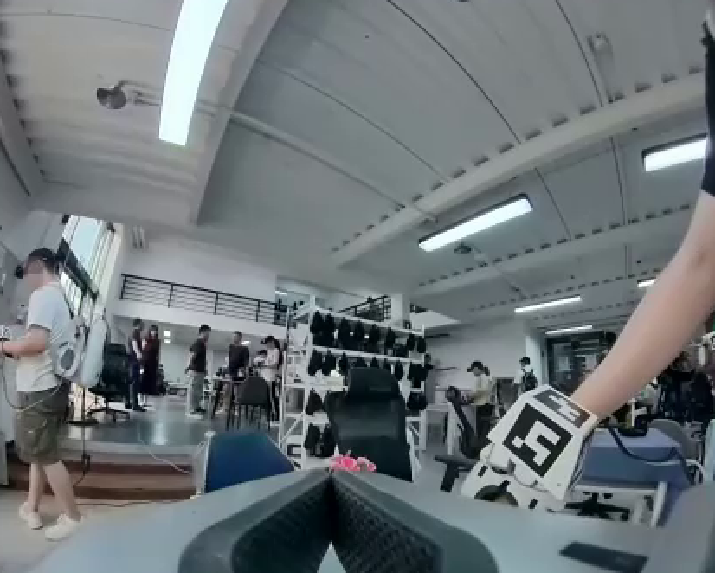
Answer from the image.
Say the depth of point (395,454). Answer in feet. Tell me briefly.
Close to 3.9 feet.
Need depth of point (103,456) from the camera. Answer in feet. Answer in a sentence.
It's roughly 5.0 feet from the lens.
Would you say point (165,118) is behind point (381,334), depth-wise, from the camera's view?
Nope
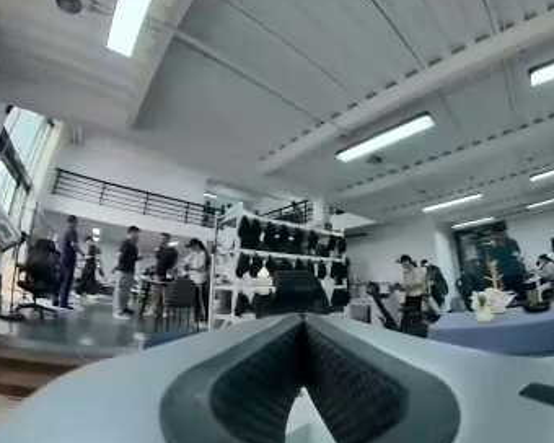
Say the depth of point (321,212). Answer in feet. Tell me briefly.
Close to 14.2 feet.
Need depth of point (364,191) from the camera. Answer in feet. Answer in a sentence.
It's roughly 14.1 feet from the lens.
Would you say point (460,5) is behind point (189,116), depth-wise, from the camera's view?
Nope
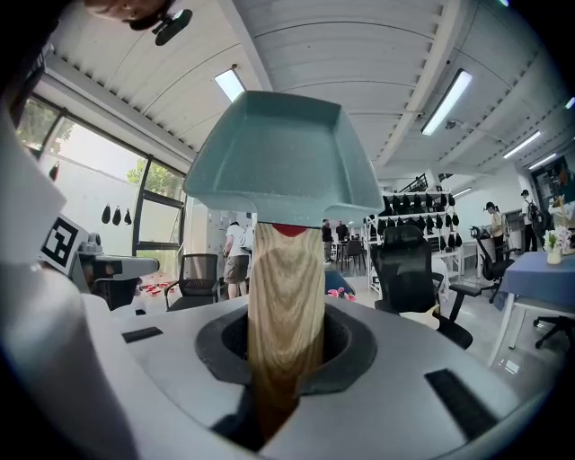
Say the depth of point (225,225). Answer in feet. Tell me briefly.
Close to 8.7 feet.
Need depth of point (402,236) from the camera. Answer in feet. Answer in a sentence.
It's roughly 2.8 feet from the lens.
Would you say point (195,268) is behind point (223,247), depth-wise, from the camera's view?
Nope
